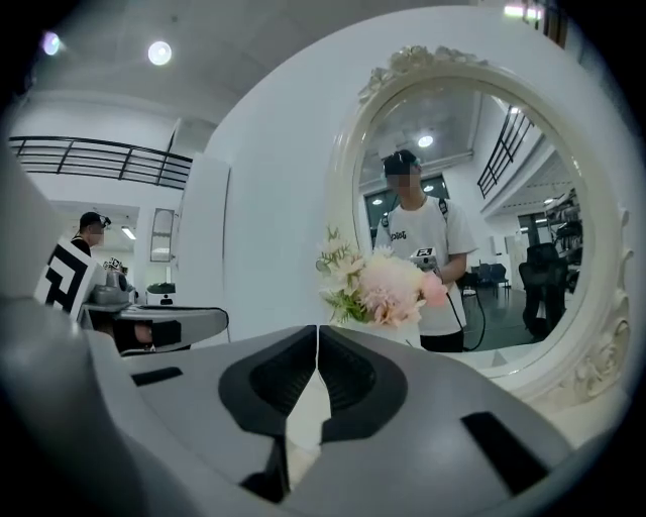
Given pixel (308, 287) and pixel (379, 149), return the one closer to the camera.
Pixel (308, 287) and pixel (379, 149) differ in depth, and the closer of them is pixel (379, 149).
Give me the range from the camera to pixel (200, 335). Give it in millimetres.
Pixel (200, 335) sits 110mm from the camera.
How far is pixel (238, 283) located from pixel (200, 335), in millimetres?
The distance from pixel (238, 283) to pixel (200, 335) is 599mm.
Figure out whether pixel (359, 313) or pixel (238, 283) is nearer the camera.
Of pixel (238, 283) and pixel (359, 313), the lower depth value goes to pixel (359, 313).
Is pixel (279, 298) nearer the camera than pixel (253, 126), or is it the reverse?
Depth-wise, of pixel (279, 298) and pixel (253, 126), the nearer is pixel (279, 298).
